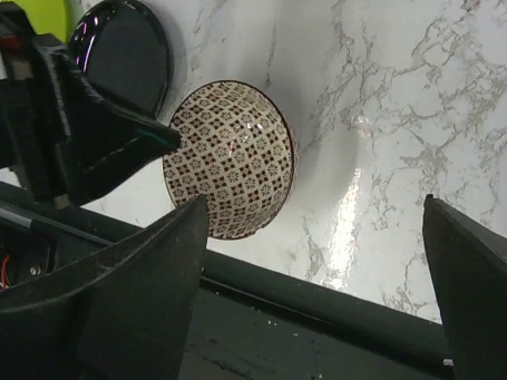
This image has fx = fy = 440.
How far must the jaws travel forward to reach the level of the beige patterned bowl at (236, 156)? I need it in centimeters. Tell me briefly.
Answer: Around 11.1 centimetres forward.
gripper has to go right for the beige patterned bowl? Write 1 for yes and 0 for no.
Answer: 0
